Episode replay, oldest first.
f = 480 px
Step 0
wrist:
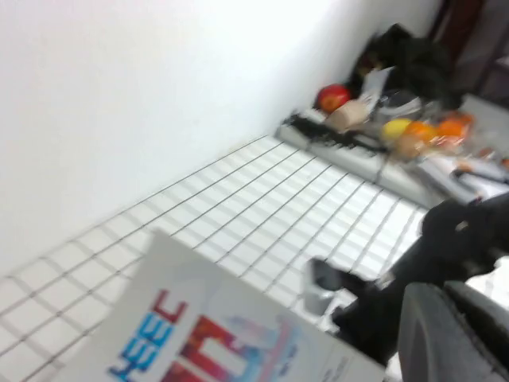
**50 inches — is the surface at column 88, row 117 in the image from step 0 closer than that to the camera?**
Yes

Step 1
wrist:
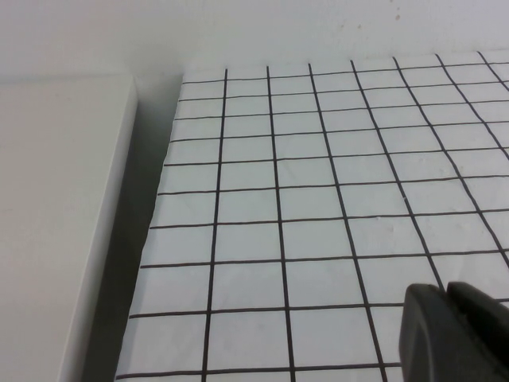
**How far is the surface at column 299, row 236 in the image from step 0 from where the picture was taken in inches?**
Roughly 33.2 inches

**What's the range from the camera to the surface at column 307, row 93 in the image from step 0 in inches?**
Roughly 46.3 inches

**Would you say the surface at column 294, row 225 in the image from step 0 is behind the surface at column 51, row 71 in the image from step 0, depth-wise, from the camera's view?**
Yes

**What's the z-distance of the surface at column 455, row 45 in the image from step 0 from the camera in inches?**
Roughly 75.4 inches

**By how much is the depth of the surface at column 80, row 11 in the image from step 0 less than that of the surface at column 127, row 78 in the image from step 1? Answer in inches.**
6.0 inches

